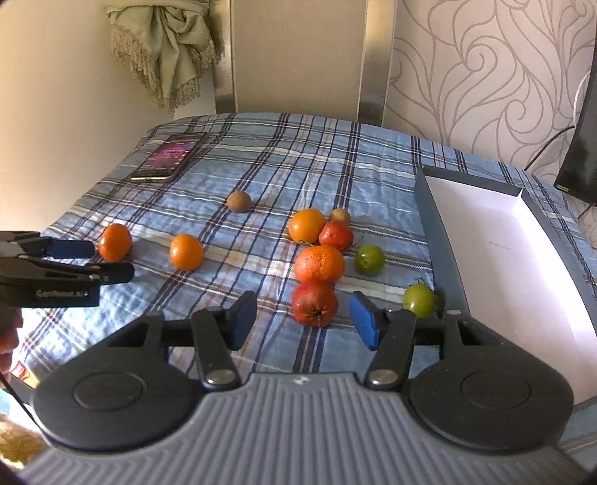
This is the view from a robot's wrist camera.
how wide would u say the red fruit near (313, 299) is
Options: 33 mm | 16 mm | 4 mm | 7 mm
33 mm

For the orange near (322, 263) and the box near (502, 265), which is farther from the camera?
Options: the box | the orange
the box

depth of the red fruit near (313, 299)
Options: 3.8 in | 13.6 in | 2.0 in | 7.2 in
7.2 in

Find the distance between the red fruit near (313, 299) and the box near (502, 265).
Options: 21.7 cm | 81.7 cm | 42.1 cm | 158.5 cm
21.7 cm

